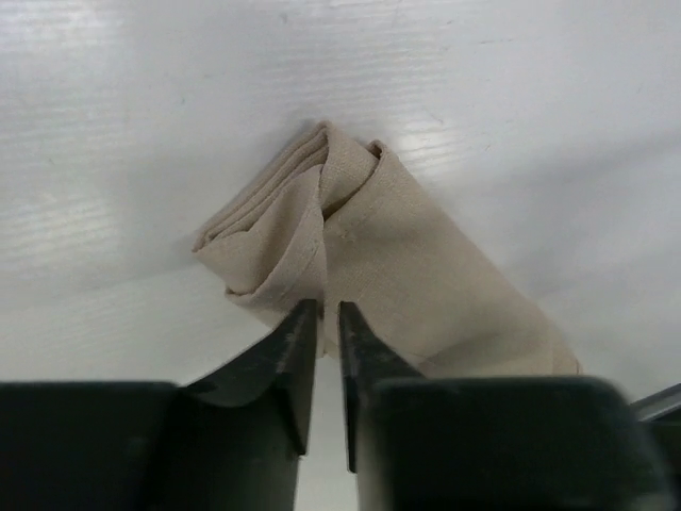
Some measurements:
What's the along-axis gap between the gripper tips and the cloth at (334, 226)? Tell me briefly.

About 37 mm along the axis.

How far left or right of the fingertips is the cloth? Tell me briefly.

2 mm right.

